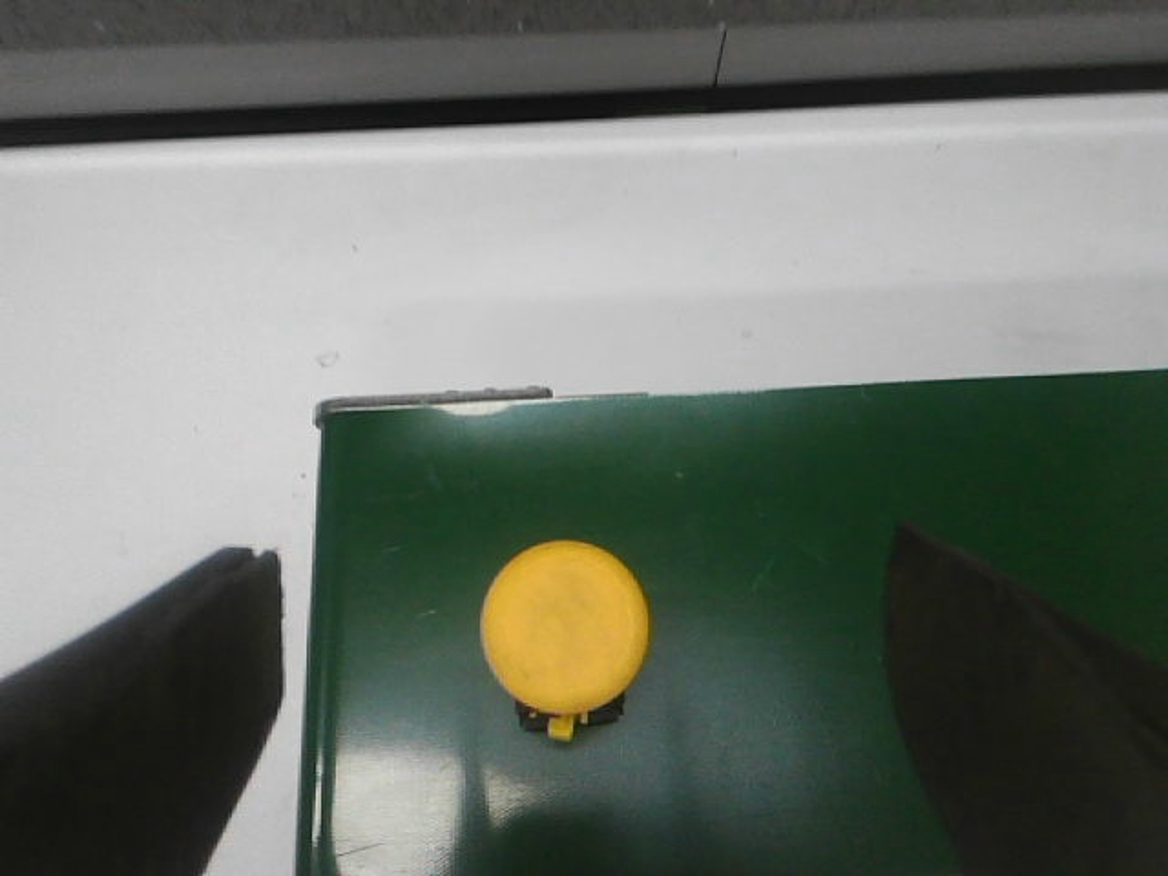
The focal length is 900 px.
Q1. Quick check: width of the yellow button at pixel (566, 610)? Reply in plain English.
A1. That'd be about 4.2 cm.

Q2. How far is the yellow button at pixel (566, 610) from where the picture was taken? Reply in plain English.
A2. Around 22.8 cm.

